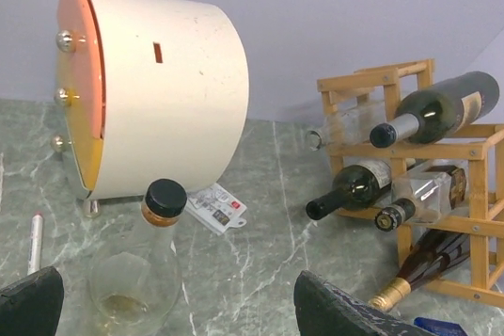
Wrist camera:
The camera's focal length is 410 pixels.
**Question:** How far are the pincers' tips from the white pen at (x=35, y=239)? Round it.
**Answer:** 0.41 metres.

